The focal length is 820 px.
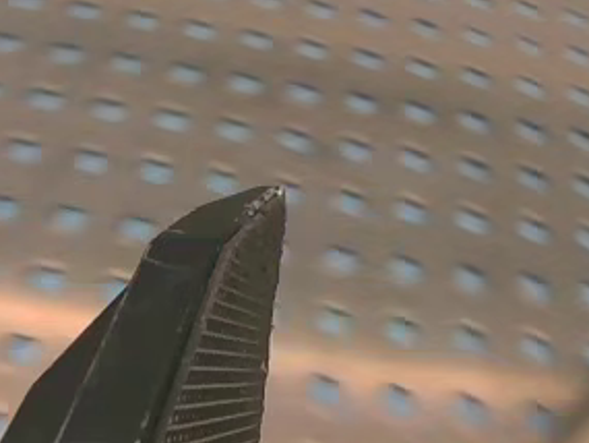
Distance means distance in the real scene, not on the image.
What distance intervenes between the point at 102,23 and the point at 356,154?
7.7 cm

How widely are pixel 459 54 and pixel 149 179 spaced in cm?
9.3

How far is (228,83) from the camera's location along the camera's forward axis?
21.4 centimetres

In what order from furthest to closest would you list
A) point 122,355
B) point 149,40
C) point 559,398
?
1. point 149,40
2. point 559,398
3. point 122,355

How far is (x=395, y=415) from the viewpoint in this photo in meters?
0.18

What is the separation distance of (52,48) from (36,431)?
16.5cm

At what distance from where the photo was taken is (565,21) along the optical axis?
239 millimetres

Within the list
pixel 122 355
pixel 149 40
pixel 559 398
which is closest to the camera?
pixel 122 355

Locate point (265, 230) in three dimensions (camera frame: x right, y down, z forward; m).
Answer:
(-0.003, 0.001, 0.096)

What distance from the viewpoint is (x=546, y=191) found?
20.8 cm

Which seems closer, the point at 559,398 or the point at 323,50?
the point at 559,398

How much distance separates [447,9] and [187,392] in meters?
0.19

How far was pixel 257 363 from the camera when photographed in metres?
0.09

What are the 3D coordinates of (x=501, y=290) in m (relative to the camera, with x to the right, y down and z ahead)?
(0.049, 0.016, 0.192)

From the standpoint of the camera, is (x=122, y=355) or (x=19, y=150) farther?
(x=19, y=150)

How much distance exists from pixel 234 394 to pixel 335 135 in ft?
0.44

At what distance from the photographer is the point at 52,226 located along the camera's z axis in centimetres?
19.0

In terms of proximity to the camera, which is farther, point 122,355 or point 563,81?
point 563,81

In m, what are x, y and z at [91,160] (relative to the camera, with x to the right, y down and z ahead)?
(-0.047, -0.015, 0.199)

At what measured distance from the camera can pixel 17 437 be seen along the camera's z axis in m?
0.07

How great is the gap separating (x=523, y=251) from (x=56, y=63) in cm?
12.7

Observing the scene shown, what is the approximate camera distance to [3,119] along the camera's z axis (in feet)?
0.67

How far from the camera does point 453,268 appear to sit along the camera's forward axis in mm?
194
